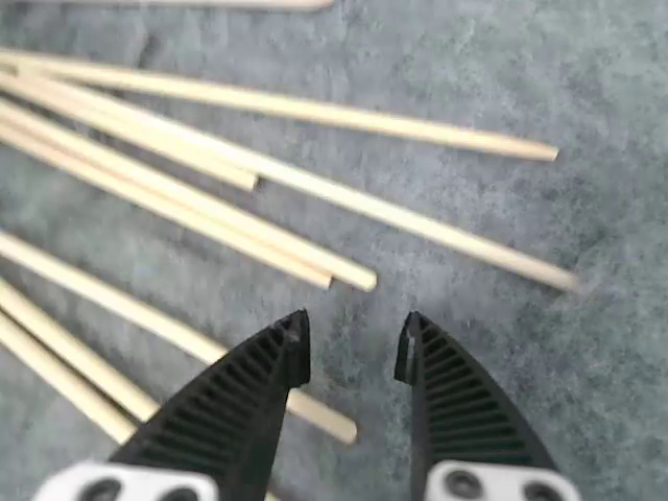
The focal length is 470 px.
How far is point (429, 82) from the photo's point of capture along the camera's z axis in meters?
0.169

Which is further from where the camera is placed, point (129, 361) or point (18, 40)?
point (18, 40)

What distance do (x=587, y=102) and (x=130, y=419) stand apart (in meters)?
0.183

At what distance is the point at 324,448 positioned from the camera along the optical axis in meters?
0.139

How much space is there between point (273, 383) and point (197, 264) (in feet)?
0.205

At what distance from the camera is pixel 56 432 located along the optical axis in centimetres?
13.8

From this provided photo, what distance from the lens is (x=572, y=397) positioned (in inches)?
5.65

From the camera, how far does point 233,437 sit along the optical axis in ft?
0.283

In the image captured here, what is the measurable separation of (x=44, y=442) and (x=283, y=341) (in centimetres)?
8.3

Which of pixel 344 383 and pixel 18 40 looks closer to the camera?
pixel 344 383

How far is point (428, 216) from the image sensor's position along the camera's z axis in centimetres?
15.7

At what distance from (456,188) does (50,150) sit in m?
0.137

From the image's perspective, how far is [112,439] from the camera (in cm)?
13.8

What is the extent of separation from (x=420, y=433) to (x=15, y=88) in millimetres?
173

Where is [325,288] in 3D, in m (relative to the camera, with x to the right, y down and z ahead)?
(-0.006, 0.012, 0.151)

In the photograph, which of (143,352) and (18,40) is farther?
(18,40)

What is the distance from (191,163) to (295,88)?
0.045 metres

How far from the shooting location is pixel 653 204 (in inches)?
6.24

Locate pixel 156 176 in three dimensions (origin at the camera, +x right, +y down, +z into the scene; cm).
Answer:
(-6.2, -2.4, 15.5)

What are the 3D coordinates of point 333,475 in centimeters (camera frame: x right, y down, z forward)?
(-0.3, 6.5, 13.7)

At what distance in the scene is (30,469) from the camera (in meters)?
0.135
